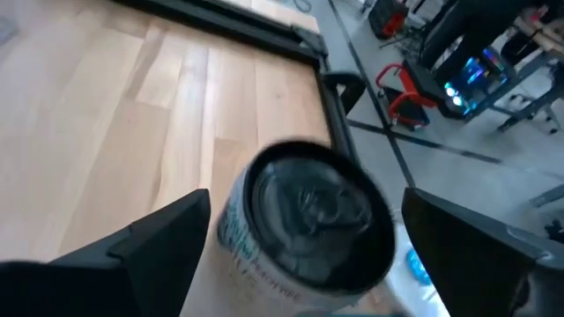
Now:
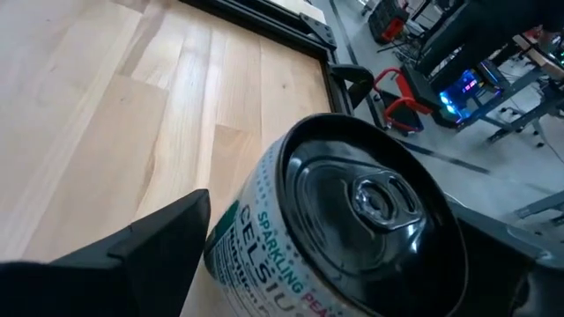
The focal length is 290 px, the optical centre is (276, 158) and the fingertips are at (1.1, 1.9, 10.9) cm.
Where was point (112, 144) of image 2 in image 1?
[122, 163]
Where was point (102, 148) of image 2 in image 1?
[114, 167]
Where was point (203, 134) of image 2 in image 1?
[203, 146]
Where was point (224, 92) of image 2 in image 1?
[221, 106]
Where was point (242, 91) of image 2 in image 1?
[238, 104]
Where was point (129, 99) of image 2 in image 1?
[135, 121]
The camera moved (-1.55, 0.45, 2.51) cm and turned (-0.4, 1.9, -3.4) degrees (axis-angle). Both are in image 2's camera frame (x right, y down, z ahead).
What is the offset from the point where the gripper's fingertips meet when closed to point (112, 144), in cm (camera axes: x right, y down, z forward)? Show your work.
Same point in image 1: (122, 163)
Lens distortion: small
Corrected for the turn = (122, 163) rotated by (0.4, -1.9, 3.4) degrees = (109, 151)
Shift in y = 151 - 144 = 7 px, too small to triangulate
Depth by eye: about 22.1 cm
Right of the camera: about -12.7 cm
Down from the camera: about -1.1 cm
Offset = (right, down, depth) - fingertips = (-12.7, -1.1, 22.1) - (1.1, 1.9, 10.9) = (-13.8, -3.0, 11.2) cm
Between the fingers? no
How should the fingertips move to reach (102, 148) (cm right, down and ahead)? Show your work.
Same point in image 1: (114, 167)
Lens distortion: small
Corrected for the turn = (114, 167) rotated by (0.4, -1.9, 3.4) degrees = (101, 155)
Shift in y = 155 - 148 = 7 px, too small to triangulate
Depth by eye: about 21.6 cm
Right of the camera: about -13.1 cm
Down from the camera: about -0.8 cm
Offset = (right, down, depth) - fingertips = (-13.1, -0.8, 21.6) - (1.1, 1.9, 10.9) = (-14.2, -2.7, 10.7) cm
Between the fingers? no
